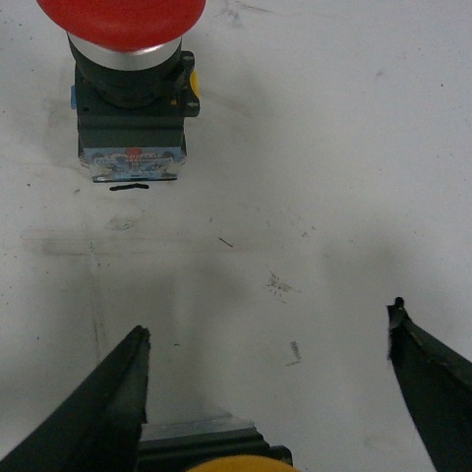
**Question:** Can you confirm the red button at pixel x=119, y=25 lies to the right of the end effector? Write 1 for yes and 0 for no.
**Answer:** 0

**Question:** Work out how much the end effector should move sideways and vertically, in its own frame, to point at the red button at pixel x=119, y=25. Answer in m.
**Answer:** left 0.029 m / up 0.068 m

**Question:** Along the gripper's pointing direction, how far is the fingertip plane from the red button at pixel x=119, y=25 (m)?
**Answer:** 0.019 m

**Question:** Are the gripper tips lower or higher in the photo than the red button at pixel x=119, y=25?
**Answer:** lower

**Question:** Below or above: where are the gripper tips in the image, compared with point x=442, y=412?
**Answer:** above

